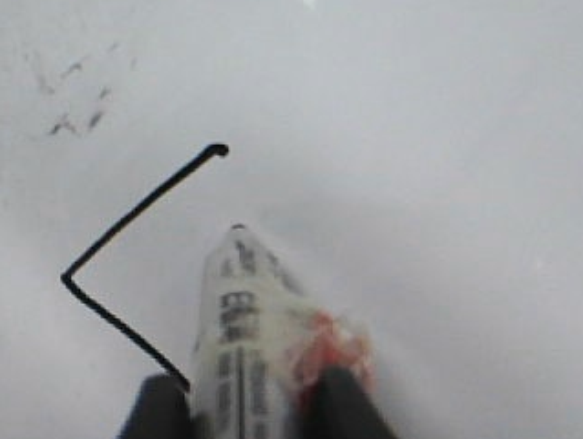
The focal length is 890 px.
**how far pixel x=128, y=438 from pixel x=326, y=125
Use inches. A rough figure will do. Return JSON.**
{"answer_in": 4}

**Which one is closer to the lens, pixel x=128, y=438 or pixel x=335, y=262, in this image? Return JSON.**
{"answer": "pixel x=128, y=438"}

**Is pixel x=393, y=185 nearer than 20 inches to the camera or not? Return JSON.**
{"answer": true}

